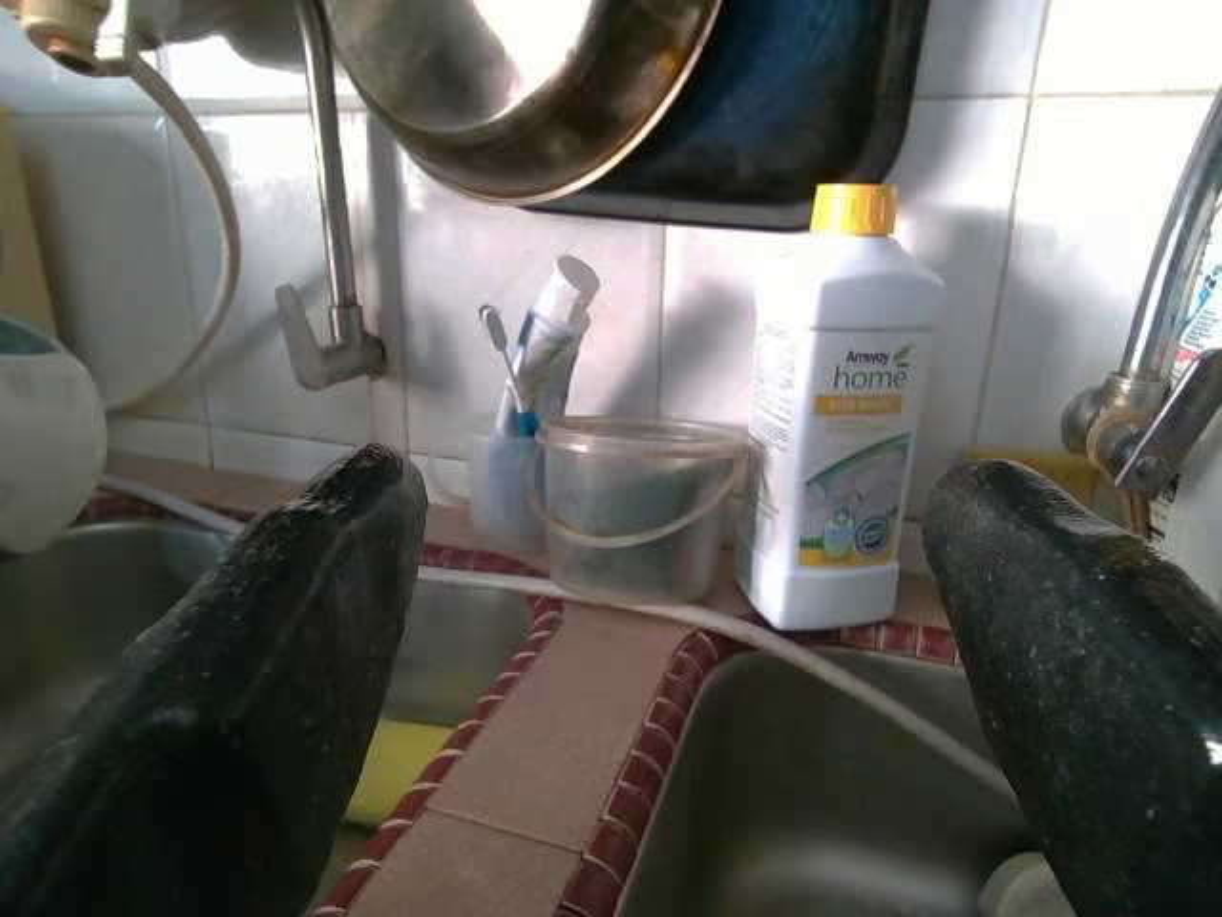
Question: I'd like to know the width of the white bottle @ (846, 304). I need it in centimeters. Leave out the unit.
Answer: 8.3

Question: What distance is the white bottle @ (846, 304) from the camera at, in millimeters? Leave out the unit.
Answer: 352

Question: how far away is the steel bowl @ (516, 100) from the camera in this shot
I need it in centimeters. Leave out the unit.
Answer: 38.6

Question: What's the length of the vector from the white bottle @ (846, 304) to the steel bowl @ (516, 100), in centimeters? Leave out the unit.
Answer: 19.4

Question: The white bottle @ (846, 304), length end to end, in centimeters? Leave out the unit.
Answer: 22.1

